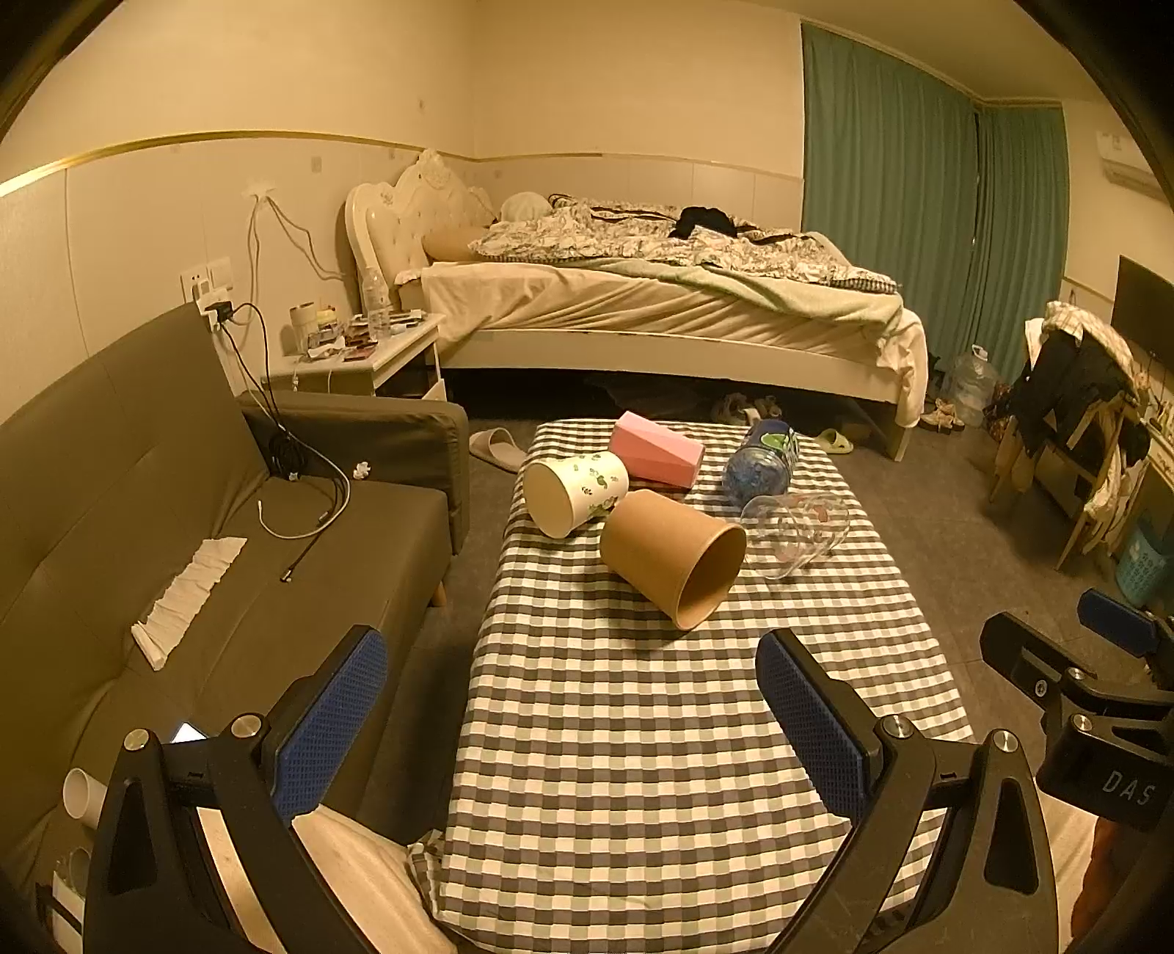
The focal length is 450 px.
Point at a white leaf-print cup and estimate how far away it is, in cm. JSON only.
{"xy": [575, 492], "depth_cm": 38.8}
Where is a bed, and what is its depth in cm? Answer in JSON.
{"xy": [660, 309], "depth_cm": 136.4}
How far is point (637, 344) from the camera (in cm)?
142.7
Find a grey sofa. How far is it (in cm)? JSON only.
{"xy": [183, 514], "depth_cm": 64.7}
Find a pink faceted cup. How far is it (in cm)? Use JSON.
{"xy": [657, 459], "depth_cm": 46.8}
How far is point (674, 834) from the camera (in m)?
0.211
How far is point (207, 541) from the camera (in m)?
0.693
